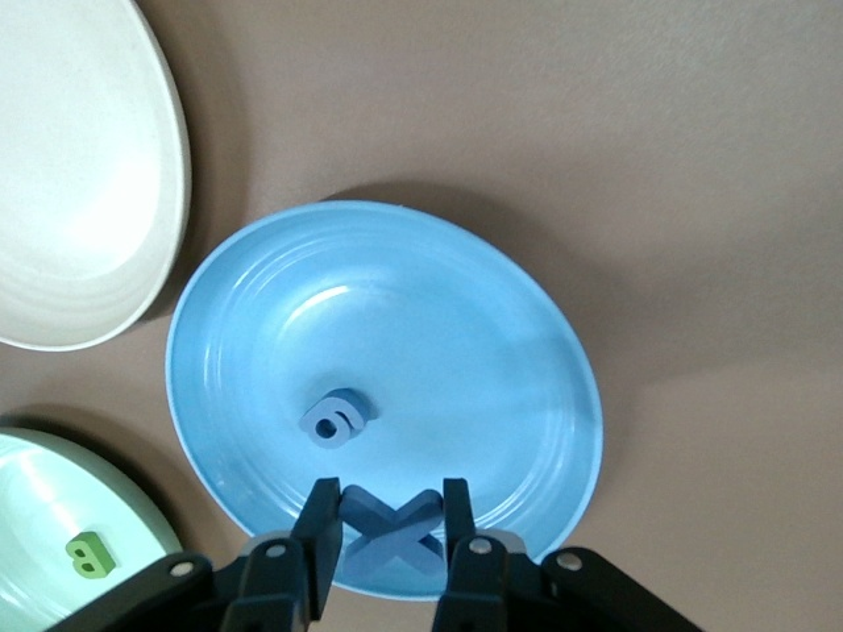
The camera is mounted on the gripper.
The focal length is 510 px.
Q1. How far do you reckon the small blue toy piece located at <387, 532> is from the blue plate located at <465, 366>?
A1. ~9.1 centimeters

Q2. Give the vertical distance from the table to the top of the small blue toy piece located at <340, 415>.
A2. ~1.6 centimeters

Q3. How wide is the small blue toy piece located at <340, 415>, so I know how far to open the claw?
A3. ~3.1 centimeters

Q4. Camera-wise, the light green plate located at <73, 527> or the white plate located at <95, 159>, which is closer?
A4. the white plate

